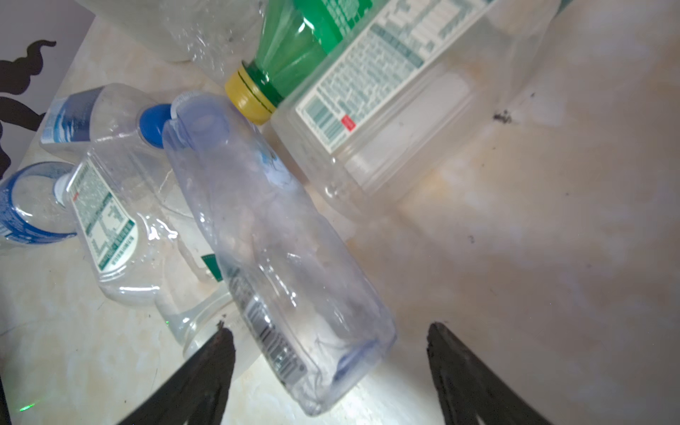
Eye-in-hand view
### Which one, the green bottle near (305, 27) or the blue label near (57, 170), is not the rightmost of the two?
the blue label

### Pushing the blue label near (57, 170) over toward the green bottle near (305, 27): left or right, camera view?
right

